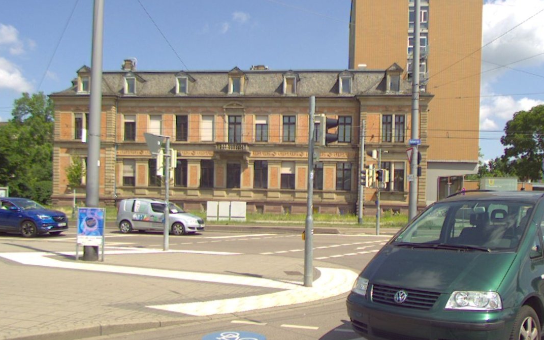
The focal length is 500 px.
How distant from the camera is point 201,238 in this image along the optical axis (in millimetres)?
21051

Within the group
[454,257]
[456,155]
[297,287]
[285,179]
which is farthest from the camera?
[456,155]

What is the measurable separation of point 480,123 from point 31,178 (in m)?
59.8

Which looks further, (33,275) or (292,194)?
(292,194)

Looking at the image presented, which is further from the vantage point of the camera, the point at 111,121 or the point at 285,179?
the point at 285,179

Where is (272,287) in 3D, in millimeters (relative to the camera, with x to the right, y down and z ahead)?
(5, 2058, 9047)

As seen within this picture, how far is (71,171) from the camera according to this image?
3871cm

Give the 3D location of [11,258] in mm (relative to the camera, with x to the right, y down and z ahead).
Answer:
(-6074, 1993, 11756)

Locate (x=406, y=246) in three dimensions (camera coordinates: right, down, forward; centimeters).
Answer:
(146, 79, 537)

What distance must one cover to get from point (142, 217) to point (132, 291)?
50.0 feet

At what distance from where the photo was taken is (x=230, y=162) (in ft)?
158

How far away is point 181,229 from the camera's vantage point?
22.4 meters

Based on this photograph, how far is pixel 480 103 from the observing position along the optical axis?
71454 mm

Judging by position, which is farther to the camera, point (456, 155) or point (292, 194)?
point (456, 155)

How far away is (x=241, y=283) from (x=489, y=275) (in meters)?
5.57

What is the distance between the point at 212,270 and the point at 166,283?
2.19 m

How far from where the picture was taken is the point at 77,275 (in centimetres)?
954

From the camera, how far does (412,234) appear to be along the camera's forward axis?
613 centimetres

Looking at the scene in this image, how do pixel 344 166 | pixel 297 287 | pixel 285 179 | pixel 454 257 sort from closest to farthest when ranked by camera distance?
pixel 454 257 < pixel 297 287 < pixel 344 166 < pixel 285 179

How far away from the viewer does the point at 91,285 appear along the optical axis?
8485 mm

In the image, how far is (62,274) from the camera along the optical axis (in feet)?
31.4

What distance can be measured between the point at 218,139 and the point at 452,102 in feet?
130

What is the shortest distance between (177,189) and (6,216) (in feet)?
90.9
